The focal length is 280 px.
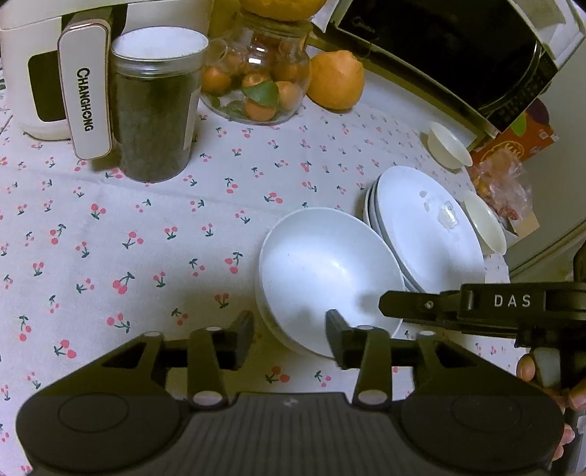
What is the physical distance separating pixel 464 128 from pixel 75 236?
0.714m

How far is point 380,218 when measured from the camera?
23.8cm

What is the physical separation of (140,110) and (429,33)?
0.426m

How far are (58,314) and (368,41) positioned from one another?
491mm

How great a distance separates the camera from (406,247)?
271mm

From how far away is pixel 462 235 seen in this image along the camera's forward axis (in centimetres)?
31.1

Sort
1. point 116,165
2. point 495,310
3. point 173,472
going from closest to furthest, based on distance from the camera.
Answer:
1. point 173,472
2. point 495,310
3. point 116,165

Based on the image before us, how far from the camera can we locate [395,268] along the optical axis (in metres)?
0.207

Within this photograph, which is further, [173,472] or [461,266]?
[461,266]

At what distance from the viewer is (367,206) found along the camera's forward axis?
0.265 meters

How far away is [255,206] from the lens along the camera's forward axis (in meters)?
0.241

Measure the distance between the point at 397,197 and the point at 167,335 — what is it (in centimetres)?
26.7

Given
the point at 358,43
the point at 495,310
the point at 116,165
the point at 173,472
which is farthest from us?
the point at 358,43

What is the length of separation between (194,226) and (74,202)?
107 millimetres

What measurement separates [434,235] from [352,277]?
15.1cm

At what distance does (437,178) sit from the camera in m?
0.436

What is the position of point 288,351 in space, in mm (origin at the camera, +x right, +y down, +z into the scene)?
(-3, 80, 186)

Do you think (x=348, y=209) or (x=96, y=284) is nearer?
(x=96, y=284)

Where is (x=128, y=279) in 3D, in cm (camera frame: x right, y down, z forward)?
(-11.4, 2.8, 16.7)

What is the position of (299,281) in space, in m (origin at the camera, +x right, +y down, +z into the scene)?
(0.004, 0.032, 0.204)

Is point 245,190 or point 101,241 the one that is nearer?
point 101,241

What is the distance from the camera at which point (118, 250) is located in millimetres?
174

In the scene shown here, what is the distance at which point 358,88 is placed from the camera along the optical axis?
0.362 meters
